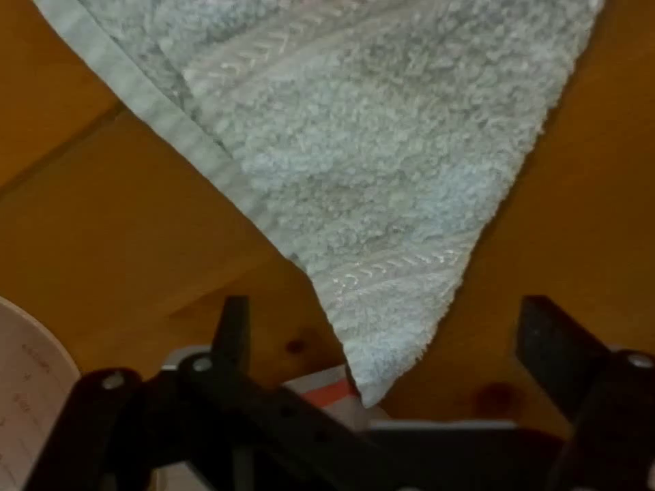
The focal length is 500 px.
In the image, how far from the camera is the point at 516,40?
6.33 inches

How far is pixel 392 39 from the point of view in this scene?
15.9cm

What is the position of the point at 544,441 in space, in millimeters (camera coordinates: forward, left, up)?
(93, -39, -35)

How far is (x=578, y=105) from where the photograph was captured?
0.18 m

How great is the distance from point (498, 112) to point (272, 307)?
0.12 m

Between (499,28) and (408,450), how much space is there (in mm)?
131

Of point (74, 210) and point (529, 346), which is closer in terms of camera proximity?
point (529, 346)

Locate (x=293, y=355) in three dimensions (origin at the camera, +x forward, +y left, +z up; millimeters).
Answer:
(232, 16, -51)

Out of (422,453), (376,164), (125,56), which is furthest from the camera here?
(376,164)

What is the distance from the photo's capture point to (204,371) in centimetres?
11.0

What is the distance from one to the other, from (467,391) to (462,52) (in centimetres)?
16.2

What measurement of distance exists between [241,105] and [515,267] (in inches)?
5.02

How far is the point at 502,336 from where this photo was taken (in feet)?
0.76

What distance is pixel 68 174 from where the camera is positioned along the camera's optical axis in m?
0.18

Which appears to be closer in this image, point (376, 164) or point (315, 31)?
point (315, 31)

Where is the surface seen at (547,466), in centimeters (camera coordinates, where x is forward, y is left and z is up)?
(8.8, -3.7, -3.8)

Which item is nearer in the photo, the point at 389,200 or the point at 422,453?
the point at 422,453

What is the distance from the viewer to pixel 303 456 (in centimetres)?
8.0

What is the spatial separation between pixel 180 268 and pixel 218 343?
8.7 centimetres

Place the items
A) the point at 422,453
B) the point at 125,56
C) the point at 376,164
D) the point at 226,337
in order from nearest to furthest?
1. the point at 422,453
2. the point at 226,337
3. the point at 125,56
4. the point at 376,164

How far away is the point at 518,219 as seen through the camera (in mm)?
199

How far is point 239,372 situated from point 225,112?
0.09 metres

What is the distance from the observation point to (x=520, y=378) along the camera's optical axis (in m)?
0.25
